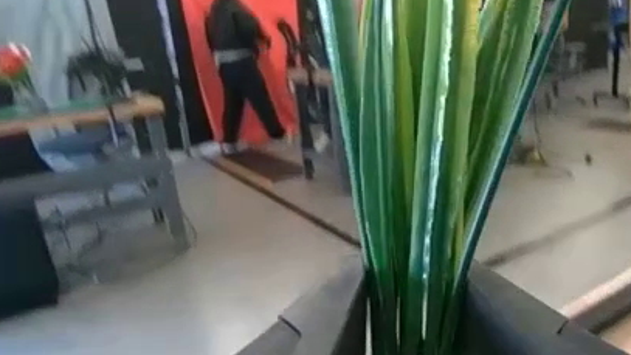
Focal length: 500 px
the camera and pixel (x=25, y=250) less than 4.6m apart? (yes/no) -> yes
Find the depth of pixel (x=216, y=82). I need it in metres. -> 4.44m
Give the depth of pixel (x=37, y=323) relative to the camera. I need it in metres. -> 2.48m
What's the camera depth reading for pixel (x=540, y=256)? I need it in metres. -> 2.45m
